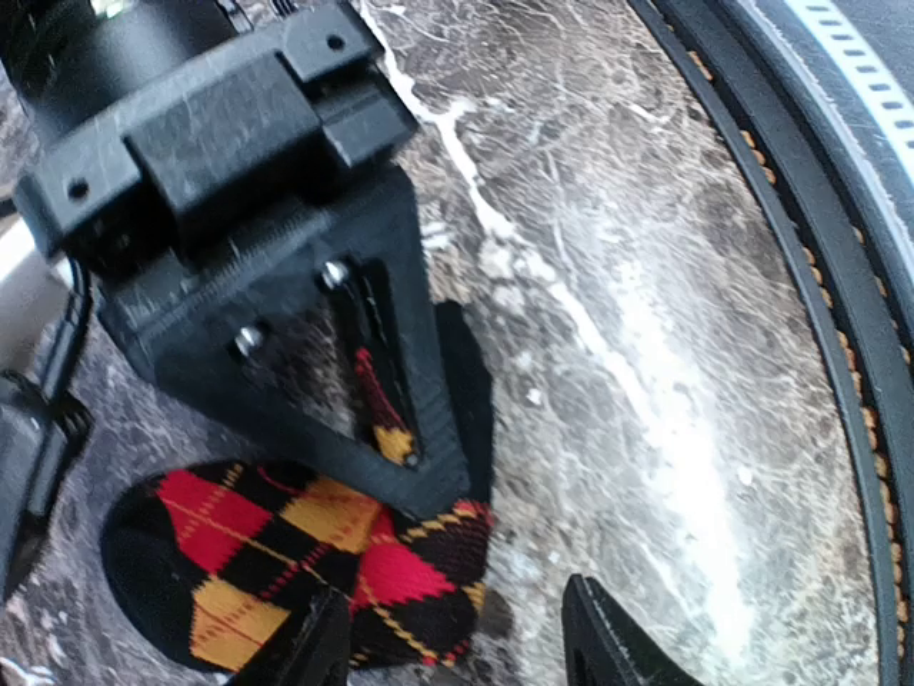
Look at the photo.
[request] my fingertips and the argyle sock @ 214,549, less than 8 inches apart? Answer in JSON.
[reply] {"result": true}
